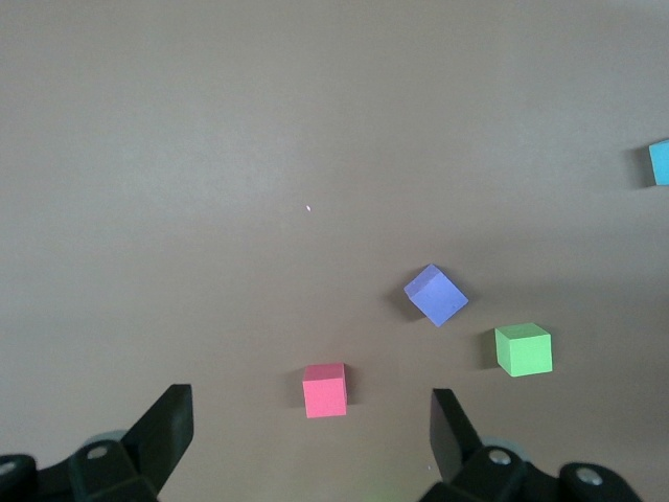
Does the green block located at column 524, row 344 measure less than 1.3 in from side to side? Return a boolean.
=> False
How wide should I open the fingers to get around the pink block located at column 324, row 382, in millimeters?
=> Roughly 61 mm
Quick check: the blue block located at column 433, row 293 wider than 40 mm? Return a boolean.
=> True
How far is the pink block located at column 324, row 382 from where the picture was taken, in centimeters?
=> Roughly 60.4 cm
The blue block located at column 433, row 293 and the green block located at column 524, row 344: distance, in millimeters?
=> Roughly 157 mm
